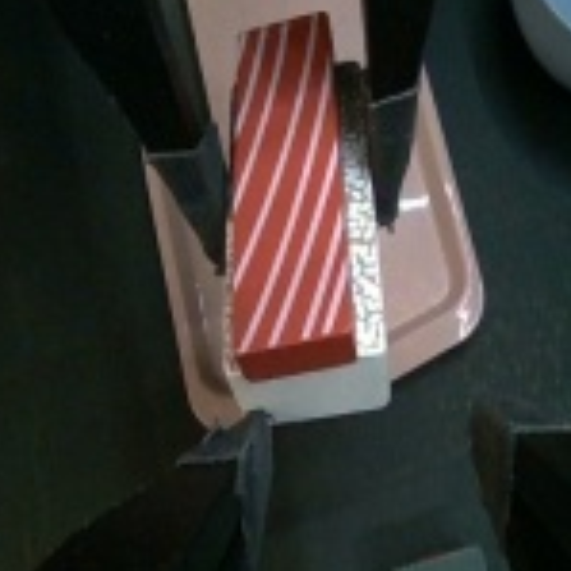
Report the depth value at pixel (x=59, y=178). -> 0.352 m
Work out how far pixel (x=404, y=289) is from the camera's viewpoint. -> 0.309 m
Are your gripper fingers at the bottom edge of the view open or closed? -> Open
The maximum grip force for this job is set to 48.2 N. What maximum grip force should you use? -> 48.2 N
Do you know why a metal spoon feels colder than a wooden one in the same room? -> Metal conducts heat away from the skin faster than wood does.
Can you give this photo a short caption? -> A toy piece of sushi with a red striped top sits between dark gripper fingers over a pink tray.
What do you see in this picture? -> I see a toy sushi piece with a red, white-striped top and a white base over a pink tray on a dark surface, with dark gripper fingers around it.
